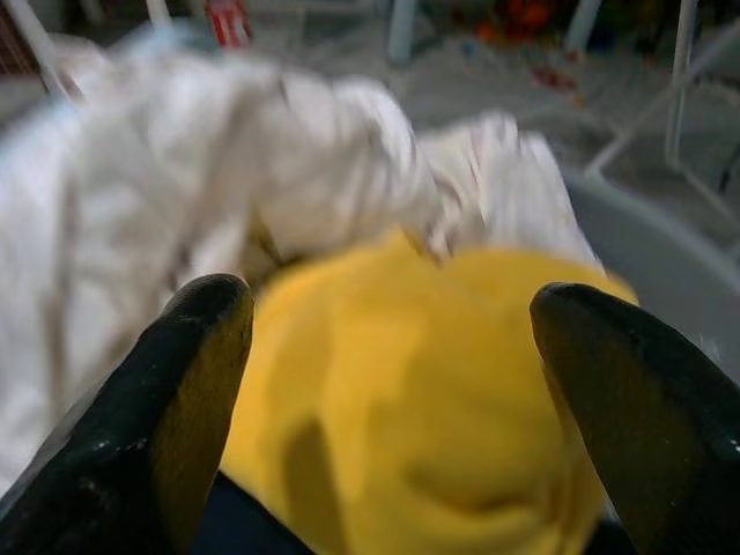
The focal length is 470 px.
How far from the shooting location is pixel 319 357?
13.6 cm

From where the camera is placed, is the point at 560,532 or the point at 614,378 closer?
the point at 614,378

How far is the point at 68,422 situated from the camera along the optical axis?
61 millimetres

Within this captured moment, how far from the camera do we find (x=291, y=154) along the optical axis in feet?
0.668

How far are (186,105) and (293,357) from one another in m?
0.110

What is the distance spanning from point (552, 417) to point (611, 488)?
2.9 centimetres

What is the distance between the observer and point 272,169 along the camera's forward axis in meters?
0.199

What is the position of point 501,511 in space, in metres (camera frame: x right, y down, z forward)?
(0.029, 0.055, 0.111)

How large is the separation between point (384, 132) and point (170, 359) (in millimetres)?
200

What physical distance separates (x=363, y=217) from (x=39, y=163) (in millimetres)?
126

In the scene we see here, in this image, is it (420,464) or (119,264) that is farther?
(119,264)

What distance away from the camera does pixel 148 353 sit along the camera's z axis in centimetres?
7.0

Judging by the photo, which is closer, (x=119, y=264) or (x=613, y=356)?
(x=613, y=356)

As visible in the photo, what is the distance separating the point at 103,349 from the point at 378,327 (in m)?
0.103

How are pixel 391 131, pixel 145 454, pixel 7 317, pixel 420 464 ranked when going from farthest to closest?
pixel 391 131, pixel 7 317, pixel 420 464, pixel 145 454

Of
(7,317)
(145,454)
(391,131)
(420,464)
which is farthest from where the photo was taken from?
(391,131)

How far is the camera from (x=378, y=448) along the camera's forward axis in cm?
11.3

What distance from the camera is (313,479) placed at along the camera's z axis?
12.0 centimetres

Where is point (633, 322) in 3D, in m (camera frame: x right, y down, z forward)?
(0.043, 0.007, 0.079)

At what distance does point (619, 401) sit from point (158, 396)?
69 mm

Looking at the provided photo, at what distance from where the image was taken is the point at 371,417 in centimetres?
11.6

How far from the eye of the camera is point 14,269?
0.157 meters

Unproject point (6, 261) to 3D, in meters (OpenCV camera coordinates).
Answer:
(-0.124, -0.005, 0.157)
